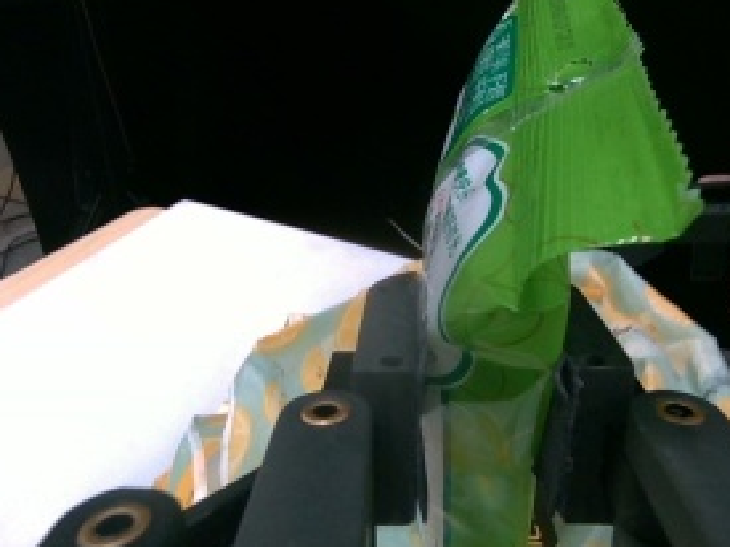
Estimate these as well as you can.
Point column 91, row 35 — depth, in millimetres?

Seen from the camera, point column 91, row 35 lies at a depth of 1290 mm.

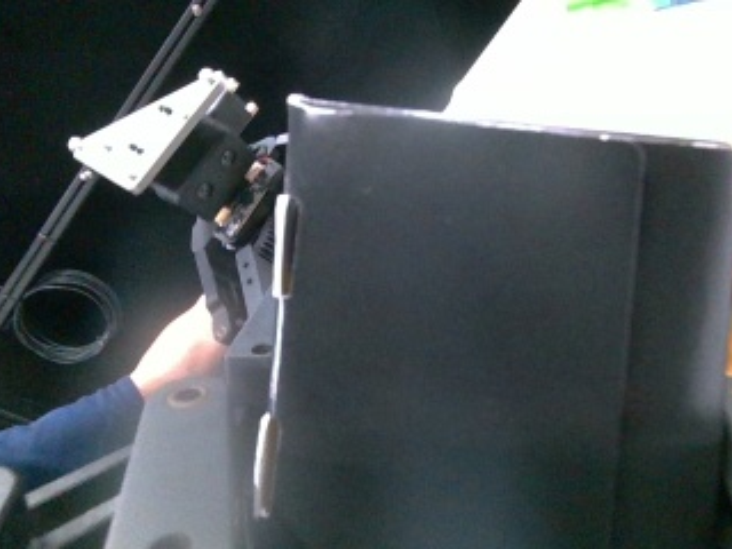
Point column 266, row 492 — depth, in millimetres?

Seen from the camera, point column 266, row 492 lies at a depth of 65 mm.

